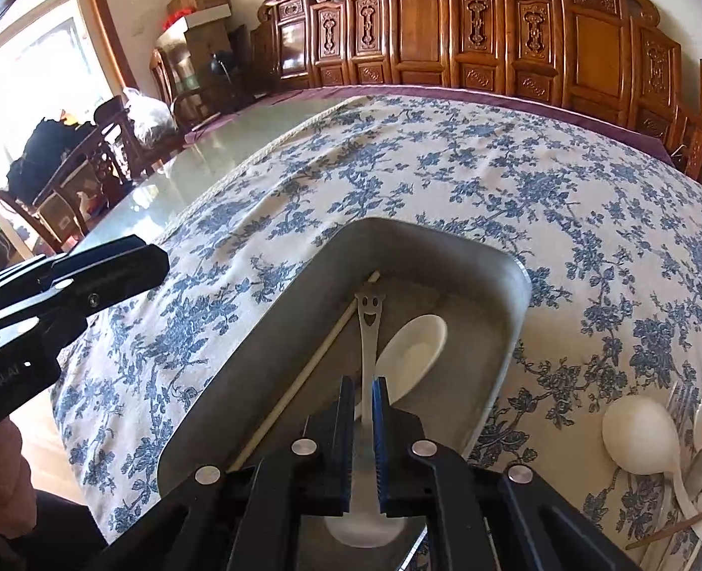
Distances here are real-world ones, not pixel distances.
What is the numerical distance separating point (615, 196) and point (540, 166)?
105mm

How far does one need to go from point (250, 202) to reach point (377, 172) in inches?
6.41

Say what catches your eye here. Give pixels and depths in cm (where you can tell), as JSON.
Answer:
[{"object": "white ceramic spoon", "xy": [414, 349], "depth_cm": 17.4}, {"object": "metal spoon", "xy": [368, 319], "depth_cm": 21.0}, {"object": "metal tray", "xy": [515, 274], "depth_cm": 15.7}, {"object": "white rice paddle", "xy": [635, 435]}, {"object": "pale chopstick", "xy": [309, 369], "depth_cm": 19.4}]

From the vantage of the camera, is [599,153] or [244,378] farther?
[599,153]

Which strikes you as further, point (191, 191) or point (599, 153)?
point (191, 191)

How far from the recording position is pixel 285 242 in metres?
0.296

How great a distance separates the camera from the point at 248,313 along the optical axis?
0.797 ft

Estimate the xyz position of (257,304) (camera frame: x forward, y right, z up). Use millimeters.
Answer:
(246, -77, -14)

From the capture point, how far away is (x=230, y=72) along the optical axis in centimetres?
133.3

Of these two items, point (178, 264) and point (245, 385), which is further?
point (178, 264)

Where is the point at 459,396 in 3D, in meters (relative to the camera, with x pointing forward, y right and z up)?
(0.165, 0.064, -0.064)

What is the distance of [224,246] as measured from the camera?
31.1 centimetres

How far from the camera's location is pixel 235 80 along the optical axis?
4.543 ft

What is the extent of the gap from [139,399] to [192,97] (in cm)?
172.5

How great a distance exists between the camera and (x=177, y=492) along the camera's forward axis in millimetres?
56

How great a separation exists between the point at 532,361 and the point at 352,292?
0.134 m

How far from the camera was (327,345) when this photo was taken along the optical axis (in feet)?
0.669

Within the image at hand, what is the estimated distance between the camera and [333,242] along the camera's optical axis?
196mm
